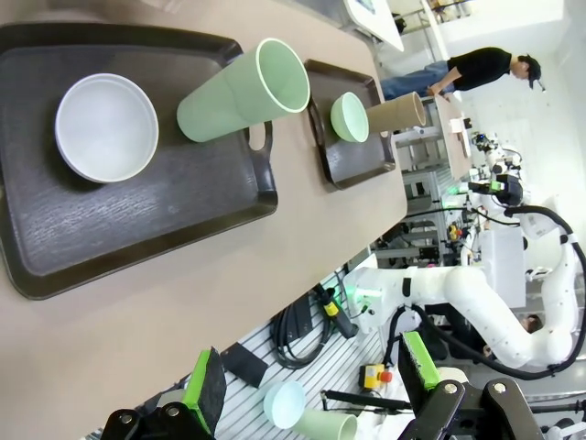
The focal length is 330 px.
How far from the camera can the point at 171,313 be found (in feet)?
1.369

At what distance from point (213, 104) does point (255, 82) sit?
0.251 feet

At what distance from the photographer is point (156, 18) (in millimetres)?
406

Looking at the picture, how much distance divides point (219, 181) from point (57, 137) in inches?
10.62

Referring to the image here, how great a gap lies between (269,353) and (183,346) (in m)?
0.401

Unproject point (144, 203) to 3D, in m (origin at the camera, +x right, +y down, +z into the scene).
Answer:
(-0.178, -0.029, 0.386)

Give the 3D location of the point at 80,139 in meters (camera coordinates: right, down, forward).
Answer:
(-0.224, -0.094, 0.302)

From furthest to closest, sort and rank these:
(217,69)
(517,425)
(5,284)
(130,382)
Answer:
(217,69)
(130,382)
(5,284)
(517,425)

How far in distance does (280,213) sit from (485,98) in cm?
417.0

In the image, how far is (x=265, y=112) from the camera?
14.12 inches

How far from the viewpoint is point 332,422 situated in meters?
0.675

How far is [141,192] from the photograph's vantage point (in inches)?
15.18

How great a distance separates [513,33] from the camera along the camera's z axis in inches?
116.43

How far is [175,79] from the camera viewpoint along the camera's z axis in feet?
1.442

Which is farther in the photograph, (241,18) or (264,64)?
(241,18)

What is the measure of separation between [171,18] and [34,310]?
453mm

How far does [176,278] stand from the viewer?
43.0cm

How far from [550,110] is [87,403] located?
15.874 ft

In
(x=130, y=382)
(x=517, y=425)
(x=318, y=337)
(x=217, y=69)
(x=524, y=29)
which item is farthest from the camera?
(x=524, y=29)

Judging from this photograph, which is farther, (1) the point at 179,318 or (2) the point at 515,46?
(2) the point at 515,46

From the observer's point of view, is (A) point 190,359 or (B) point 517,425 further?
(A) point 190,359

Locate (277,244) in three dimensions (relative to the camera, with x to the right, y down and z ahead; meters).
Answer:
(-0.019, 0.034, 0.644)

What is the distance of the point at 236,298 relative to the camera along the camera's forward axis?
53.1 centimetres
